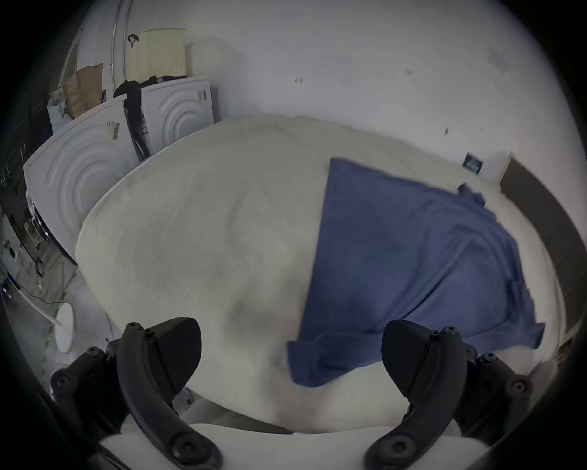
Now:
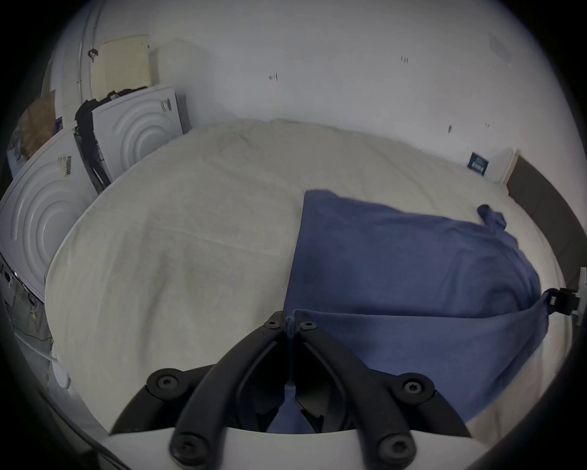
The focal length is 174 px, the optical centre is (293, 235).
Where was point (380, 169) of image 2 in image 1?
[380, 154]
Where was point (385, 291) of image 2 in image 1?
[378, 202]
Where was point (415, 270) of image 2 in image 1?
[398, 198]
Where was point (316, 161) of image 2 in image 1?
[335, 145]
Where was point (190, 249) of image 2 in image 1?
[261, 177]
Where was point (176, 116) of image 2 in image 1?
[210, 106]
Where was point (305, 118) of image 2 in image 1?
[323, 117]
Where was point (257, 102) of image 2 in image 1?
[283, 100]
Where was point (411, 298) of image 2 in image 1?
[395, 209]
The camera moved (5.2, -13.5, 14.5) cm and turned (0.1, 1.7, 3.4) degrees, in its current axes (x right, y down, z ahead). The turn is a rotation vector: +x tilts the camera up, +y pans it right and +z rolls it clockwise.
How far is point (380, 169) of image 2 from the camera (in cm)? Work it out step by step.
In image 1: (380, 154)
Lens distortion: too large to triangulate
Estimated depth ≈ 38.1 cm
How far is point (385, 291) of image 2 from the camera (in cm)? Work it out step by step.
In image 1: (378, 202)
Lens distortion: too large to triangulate
Estimated depth ≈ 16.8 cm
